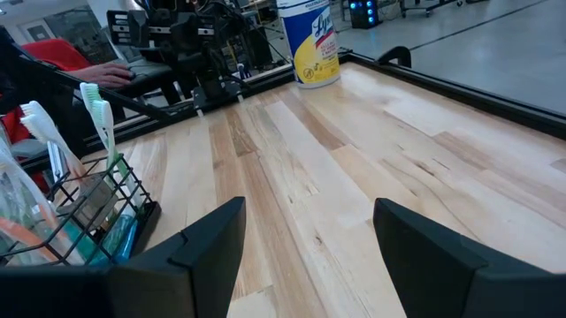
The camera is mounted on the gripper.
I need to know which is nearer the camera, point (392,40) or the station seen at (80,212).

the station seen at (80,212)

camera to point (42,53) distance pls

about 143.2 cm

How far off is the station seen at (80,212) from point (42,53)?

about 163.7 cm

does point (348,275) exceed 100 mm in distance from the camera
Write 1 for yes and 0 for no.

1

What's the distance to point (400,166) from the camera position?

about 36.2 cm

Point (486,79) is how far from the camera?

about 235.8 cm

